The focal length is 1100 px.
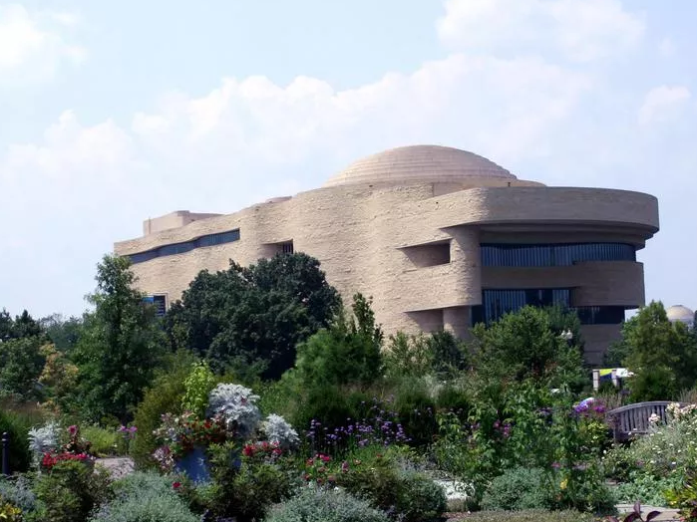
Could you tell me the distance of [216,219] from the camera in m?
77.0

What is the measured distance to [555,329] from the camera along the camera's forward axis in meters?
55.3

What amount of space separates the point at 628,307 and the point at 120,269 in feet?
146

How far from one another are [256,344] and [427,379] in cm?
3671

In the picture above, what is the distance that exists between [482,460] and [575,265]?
5473 centimetres

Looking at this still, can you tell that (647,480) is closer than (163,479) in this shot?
No

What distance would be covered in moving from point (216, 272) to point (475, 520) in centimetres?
6374

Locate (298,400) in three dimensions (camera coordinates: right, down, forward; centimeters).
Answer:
(-86, 241, 1889)

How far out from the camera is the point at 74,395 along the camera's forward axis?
31518 millimetres

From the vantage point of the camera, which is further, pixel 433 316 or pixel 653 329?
pixel 433 316

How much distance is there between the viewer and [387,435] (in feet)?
55.9

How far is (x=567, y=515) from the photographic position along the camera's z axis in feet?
35.3

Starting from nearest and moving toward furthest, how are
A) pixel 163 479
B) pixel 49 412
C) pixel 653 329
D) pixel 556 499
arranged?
pixel 163 479 → pixel 556 499 → pixel 49 412 → pixel 653 329

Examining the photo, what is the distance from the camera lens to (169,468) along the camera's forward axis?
11.6 metres

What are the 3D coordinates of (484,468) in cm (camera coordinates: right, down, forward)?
(152, 232, 1227)

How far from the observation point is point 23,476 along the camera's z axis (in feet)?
38.5

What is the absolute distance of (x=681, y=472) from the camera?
12.1m

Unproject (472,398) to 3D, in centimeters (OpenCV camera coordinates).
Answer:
(204, 228, 1811)

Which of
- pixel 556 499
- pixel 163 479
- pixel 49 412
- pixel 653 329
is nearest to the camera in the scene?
pixel 163 479

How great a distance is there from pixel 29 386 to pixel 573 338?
96.2 ft

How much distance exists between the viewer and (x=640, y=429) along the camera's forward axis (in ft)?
57.0

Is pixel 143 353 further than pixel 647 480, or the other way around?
pixel 143 353

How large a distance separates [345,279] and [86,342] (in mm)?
39484
